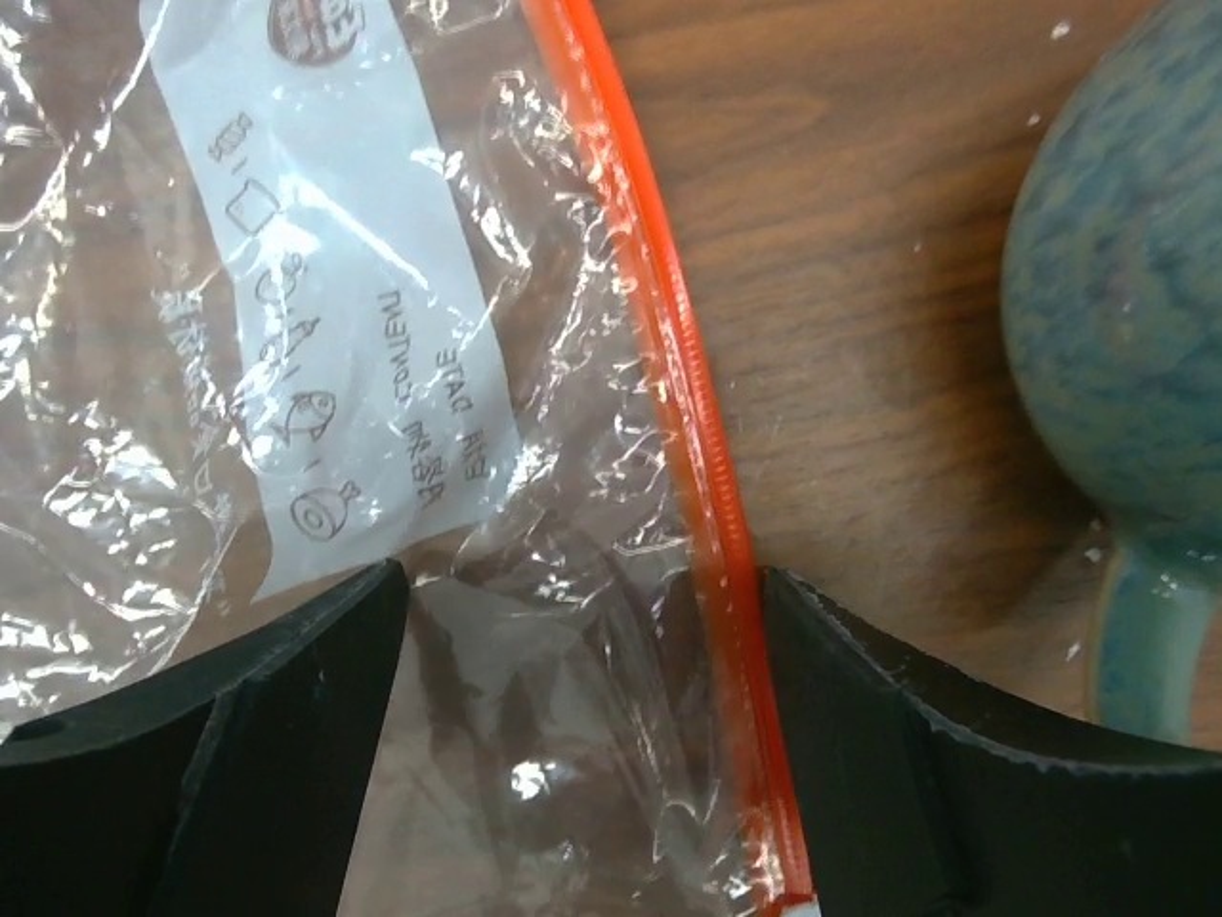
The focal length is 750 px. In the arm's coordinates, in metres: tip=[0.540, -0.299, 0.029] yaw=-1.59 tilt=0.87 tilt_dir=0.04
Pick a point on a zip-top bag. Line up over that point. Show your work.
Zip-top bag: pixel (573, 631)
Where the gripper would land: (585, 583)
Offset right in the image ≈ -0.002 m
Offset up in the image ≈ -0.010 m
Image right, in the arm's axes = (cos(yaw), sin(yaw)) = (cos(-1.59), sin(-1.59)) = (-0.019, -1.000)
Image up, in the arm's axes = (-sin(yaw), cos(yaw)) = (1.000, -0.019)
Move = offset right × image right + offset up × image up = -0.002 × (-0.019, -1.000) + (-0.010) × (1.000, -0.019) = (-0.010, 0.002) m
New position = tip + move = (0.540, -0.299) + (-0.010, 0.002) = (0.530, -0.297) m
Distance to move = √((-0.010)² + 0.002²) = 0.010 m
Lined up before the move (within 0.02 m)? 0.010 < 0.02, so yes
